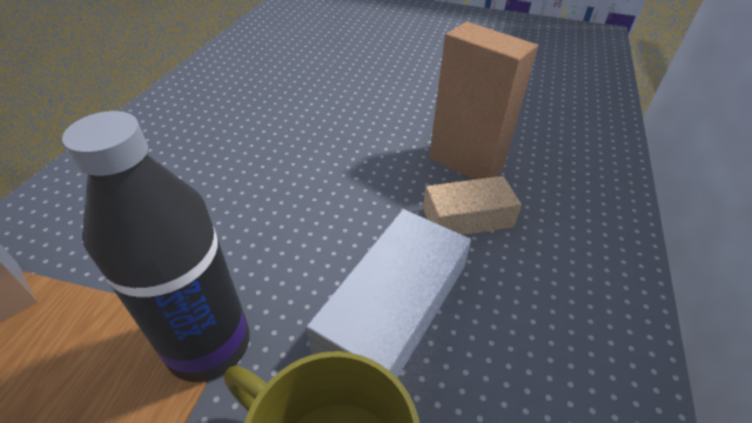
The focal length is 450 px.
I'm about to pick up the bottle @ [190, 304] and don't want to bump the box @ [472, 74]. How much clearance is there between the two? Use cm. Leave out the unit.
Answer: 25.3
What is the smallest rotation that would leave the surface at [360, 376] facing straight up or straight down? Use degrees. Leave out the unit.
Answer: 90
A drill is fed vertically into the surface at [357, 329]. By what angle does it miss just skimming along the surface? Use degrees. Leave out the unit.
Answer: 90
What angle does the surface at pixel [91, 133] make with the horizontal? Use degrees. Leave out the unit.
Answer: 0
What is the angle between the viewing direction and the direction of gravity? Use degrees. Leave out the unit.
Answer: 45
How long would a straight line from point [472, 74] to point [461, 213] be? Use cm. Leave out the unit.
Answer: 12.2
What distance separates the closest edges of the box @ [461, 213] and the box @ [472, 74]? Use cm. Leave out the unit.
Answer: 1.8
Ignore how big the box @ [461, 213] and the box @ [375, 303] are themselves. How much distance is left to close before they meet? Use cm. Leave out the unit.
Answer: 1.5
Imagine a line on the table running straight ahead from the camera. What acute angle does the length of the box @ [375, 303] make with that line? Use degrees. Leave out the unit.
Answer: 31
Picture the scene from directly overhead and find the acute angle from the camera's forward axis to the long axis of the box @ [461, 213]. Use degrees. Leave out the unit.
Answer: 77
